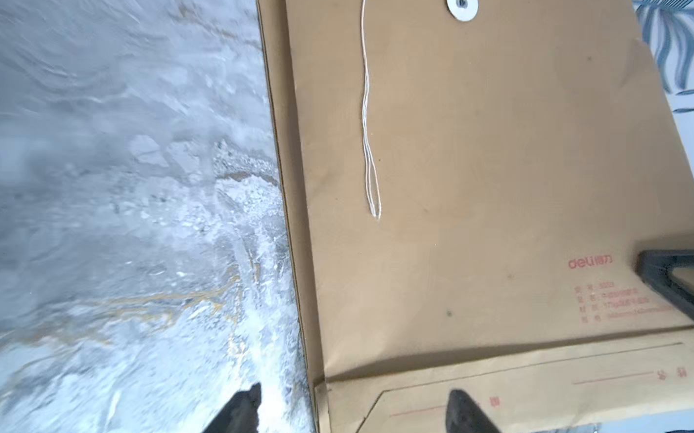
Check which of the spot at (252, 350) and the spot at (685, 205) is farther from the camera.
spot at (685, 205)
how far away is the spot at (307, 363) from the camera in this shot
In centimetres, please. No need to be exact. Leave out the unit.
20
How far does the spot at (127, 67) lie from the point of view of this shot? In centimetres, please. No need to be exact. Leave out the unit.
15
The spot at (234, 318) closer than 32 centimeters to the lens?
yes
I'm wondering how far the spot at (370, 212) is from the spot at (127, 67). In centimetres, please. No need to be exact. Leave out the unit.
14
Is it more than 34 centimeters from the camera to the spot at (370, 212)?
no
